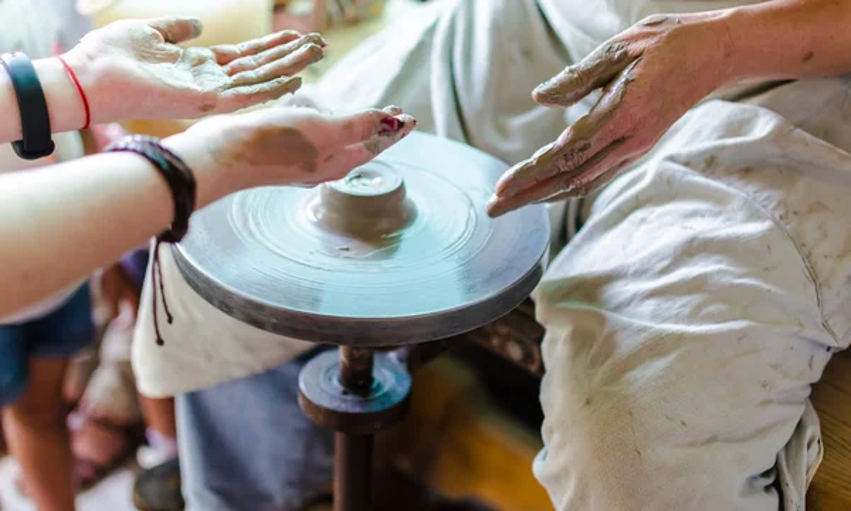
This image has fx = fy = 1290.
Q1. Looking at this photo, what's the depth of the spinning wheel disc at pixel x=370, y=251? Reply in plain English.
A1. From the lens, the spinning wheel disc at pixel x=370, y=251 is about 98cm away.

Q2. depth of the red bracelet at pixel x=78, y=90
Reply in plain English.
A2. In camera coordinates, the red bracelet at pixel x=78, y=90 has a depth of 98cm.

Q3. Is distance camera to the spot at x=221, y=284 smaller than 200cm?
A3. Yes

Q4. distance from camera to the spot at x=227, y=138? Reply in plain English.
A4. The camera's distance to the spot at x=227, y=138 comes out to 86cm.

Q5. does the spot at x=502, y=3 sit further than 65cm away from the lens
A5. Yes

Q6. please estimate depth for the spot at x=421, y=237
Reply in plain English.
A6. The spot at x=421, y=237 has a depth from the camera of 101cm.

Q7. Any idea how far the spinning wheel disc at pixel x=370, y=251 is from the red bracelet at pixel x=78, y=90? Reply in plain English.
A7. The spinning wheel disc at pixel x=370, y=251 and the red bracelet at pixel x=78, y=90 are 26cm apart.

